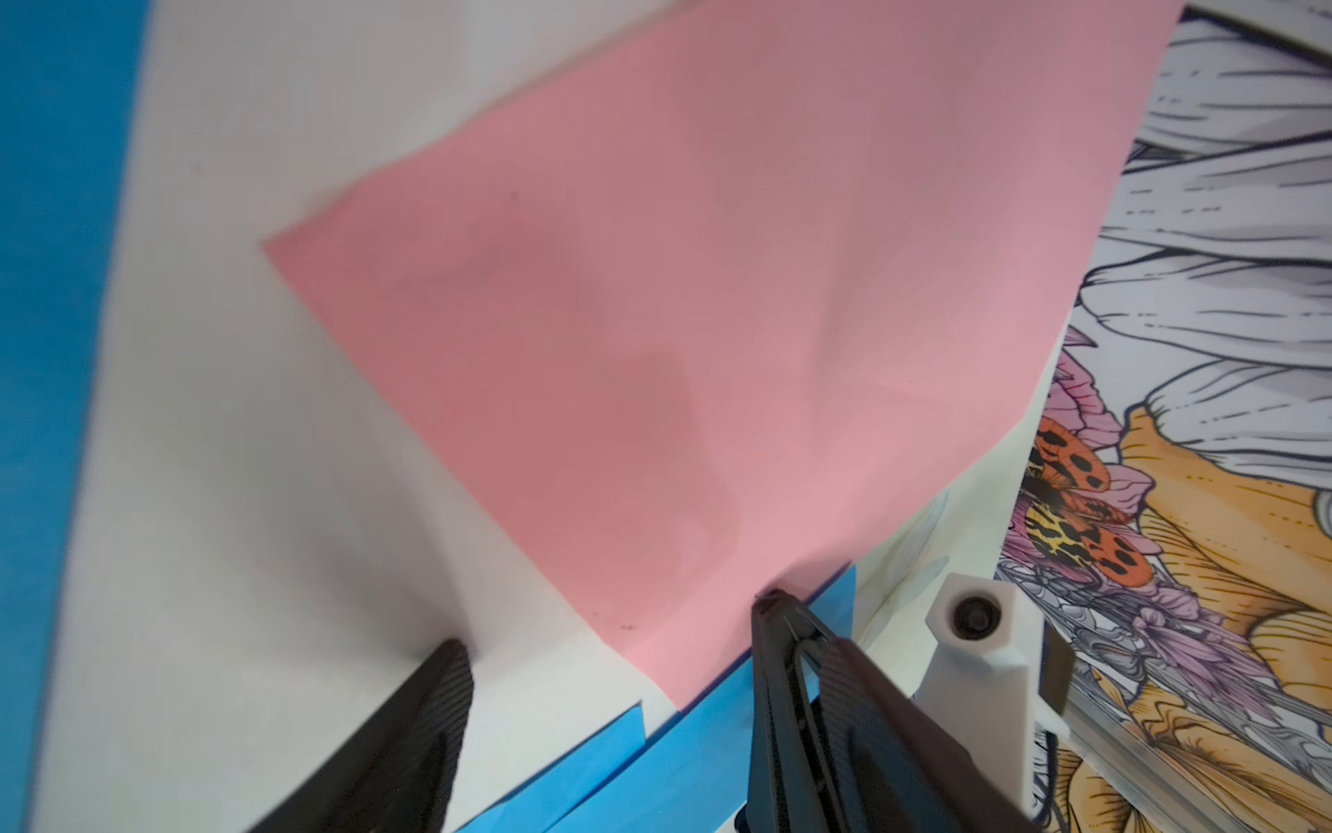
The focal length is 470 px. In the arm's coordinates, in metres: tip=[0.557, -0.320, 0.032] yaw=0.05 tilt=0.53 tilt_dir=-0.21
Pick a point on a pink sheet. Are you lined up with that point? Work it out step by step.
Pink sheet: at (705, 299)
Where the gripper would land: (606, 580)
Error right in the image ≈ 0.024 m
Error up in the image ≈ 0.062 m
Image right, in the arm's axes = (cos(yaw), sin(yaw)) = (cos(0.05), sin(0.05)) = (0.999, 0.050)
Image up, in the arm's axes = (-sin(yaw), cos(yaw)) = (-0.050, 0.999)
Move = error right × image right + error up × image up = 0.024 × (0.999, 0.050) + 0.062 × (-0.050, 0.999) = (0.021, 0.063) m
Goal = tip + move = (0.557, -0.320) + (0.021, 0.063) = (0.578, -0.257) m
Distance to move = √(0.021² + 0.063²) = 0.066 m
Lined up (within 0.02 m)? 0.066 ≥ 0.02, so no
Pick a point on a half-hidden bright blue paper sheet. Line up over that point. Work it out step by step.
Half-hidden bright blue paper sheet: at (548, 796)
Where the gripper would land: (606, 580)
Error right in the image ≈ -0.026 m
Error up in the image ≈ -0.078 m
Image right, in the arm's axes = (cos(yaw), sin(yaw)) = (cos(0.05), sin(0.05)) = (0.999, 0.050)
Image up, in the arm's axes = (-sin(yaw), cos(yaw)) = (-0.050, 0.999)
Move = error right × image right + error up × image up = -0.026 × (0.999, 0.050) + (-0.078) × (-0.050, 0.999) = (-0.022, -0.079) m
Goal = tip + move = (0.557, -0.320) + (-0.022, -0.079) = (0.535, -0.399) m
Distance to move = √((-0.022)² + (-0.079)²) = 0.082 m
Lined up before moving (within 0.02 m)? 0.082 ≥ 0.02, so no
